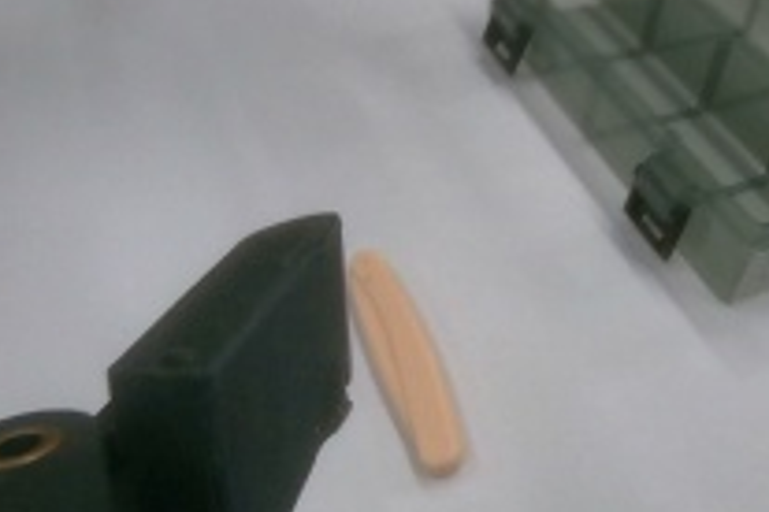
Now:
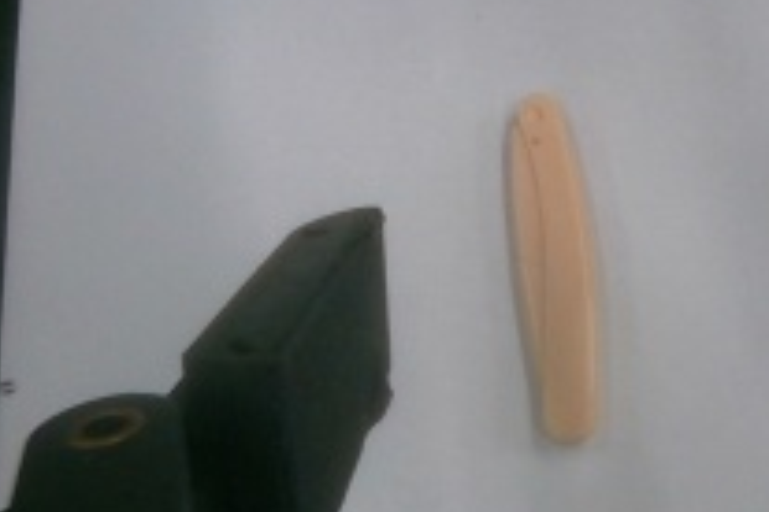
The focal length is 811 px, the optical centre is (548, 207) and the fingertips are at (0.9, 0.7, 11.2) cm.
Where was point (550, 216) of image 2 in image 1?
[391, 324]
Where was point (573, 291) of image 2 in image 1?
[423, 367]
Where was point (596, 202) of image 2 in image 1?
[424, 313]
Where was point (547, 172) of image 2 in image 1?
[381, 297]
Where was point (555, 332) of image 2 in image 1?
[413, 394]
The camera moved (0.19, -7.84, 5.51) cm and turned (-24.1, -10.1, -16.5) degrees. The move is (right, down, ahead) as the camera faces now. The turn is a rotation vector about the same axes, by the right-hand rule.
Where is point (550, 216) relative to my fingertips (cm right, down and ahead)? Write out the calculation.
Same point in image 1: (391, 324)
Lens distortion: small
With the camera's turn undone = (391, 324) rotated by (24.1, 10.1, 16.5) degrees = (556, -49)
Parallax in y = -49 - 216 = -265 px
Pixels from centre = -49 - 207 = -256 px
Depth = (focal length * move down - pixels from centre * move ahead) / parallax = (811 * (-7.84) - (-256) * 5.51) / (-265) = (-6358.24 - (-1410.56)) / (-265) = -4947.68 / (-265) = 18.7 cm
Right of the camera = (x - centre x) * depth / focal length = (550 - 548) * 18.7 / 811 = 0.0 cm
Down from the camera = (y - centre y) * depth / focal length = (216 - 207) * 18.7 / 811 = 0.2 cm
Offset = (right, down, depth) - fingertips = (0.0, 0.2, 18.7) - (0.9, 0.7, 11.2) = (-0.9, -0.5, 7.5) cm
Is that point where the fingertips would close? no
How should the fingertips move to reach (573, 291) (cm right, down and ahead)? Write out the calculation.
Same point in image 1: (423, 367)
Lens distortion: small
With the camera's turn undone = (423, 367) rotated by (24.1, 10.1, 16.5) degrees = (576, 3)
Parallax in y = 3 - 291 = -288 px
Pixels from centre = 3 - 207 = -204 px
Depth = (focal length * move down - pixels from centre * move ahead) / parallax = (811 * (-7.84) - (-204) * 5.51) / (-288) = (-6358.24 - (-1124.04)) / (-288) = -5234.2 / (-288) = 18.2 cm
Right of the camera = (x - centre x) * depth / focal length = (573 - 548) * 18.2 / 811 = 0.6 cm
Down from the camera = (y - centre y) * depth / focal length = (291 - 207) * 18.2 / 811 = 1.9 cm
Offset = (right, down, depth) - fingertips = (0.6, 1.9, 18.2) - (0.9, 0.7, 11.2) = (-0.3, 1.2, 7.0) cm
Is that point where the fingertips would close? no
